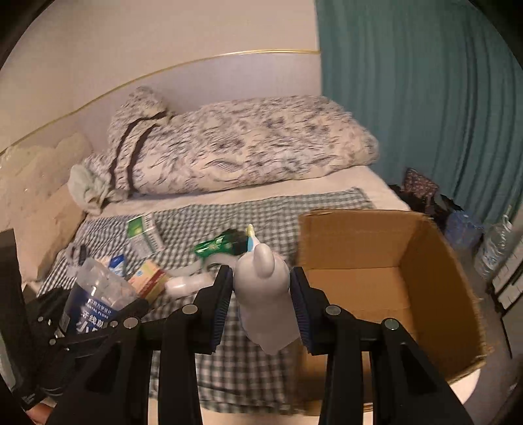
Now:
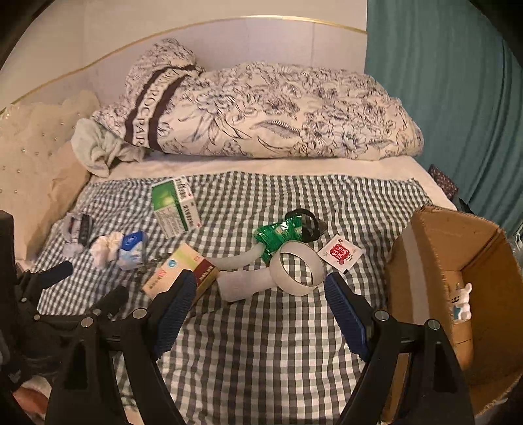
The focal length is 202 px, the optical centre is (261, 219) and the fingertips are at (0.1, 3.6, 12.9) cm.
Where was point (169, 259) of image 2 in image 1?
[137, 270]
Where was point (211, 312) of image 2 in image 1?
[164, 305]
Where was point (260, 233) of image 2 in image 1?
[197, 250]
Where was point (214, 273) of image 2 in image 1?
[165, 279]
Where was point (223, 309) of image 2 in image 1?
[171, 303]
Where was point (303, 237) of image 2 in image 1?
[234, 250]
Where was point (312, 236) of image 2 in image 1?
[243, 249]
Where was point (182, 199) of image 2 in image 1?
[147, 229]
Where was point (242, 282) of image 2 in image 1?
[182, 284]
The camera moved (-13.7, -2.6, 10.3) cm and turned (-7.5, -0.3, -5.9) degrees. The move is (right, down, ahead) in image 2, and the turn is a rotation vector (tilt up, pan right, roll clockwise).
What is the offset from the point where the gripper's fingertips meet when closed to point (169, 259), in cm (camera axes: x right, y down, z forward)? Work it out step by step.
In image 1: (137, 270)
Lens distortion: too large to triangulate
Depth by eye ≈ 28.8 cm
Right of the camera ≈ -14.4 cm
Down from the camera ≈ 6.2 cm
Offset = (right, down, depth) - fingertips = (-14.4, 6.2, 28.8) - (0.1, 3.6, 12.9) = (-14.5, 2.6, 15.9) cm
Would the fingertips close on that exact spot? no
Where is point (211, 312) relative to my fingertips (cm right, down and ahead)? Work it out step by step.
In image 1: (164, 305)
Lens distortion: too large to triangulate
Depth by eye ≈ 25.9 cm
Right of the camera ≈ -7.0 cm
Down from the camera ≈ 13.2 cm
Offset = (right, down, depth) - fingertips = (-7.0, 13.2, 25.9) - (0.1, 3.6, 12.9) = (-7.1, 9.6, 13.0) cm
Would the fingertips close on that exact spot? no
